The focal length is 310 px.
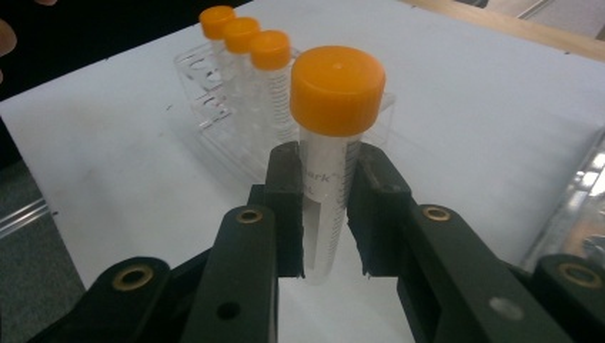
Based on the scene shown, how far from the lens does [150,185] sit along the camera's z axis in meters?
0.257

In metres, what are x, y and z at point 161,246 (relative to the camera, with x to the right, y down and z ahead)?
(-0.100, 0.054, 0.220)

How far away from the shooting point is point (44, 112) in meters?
0.329

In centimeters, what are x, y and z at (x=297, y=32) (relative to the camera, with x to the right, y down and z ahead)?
(-0.6, -18.6, 41.5)

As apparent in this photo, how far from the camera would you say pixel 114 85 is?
356 millimetres

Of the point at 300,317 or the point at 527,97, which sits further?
the point at 527,97

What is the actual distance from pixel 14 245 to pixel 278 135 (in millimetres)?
1198

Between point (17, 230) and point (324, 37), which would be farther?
point (17, 230)

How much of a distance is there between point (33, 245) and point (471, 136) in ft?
4.045

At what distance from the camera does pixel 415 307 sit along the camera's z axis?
0.071 m

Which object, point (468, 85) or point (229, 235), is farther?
point (468, 85)

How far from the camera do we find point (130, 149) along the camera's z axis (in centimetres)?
28.6

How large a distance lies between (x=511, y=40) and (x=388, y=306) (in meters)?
0.364

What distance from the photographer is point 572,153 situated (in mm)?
253

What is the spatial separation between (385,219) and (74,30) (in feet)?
2.872

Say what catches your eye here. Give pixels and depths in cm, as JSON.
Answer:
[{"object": "orange-capped tube", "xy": [328, 150], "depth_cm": 7.0}]

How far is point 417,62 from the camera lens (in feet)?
1.157

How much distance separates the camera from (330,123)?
2.38 inches
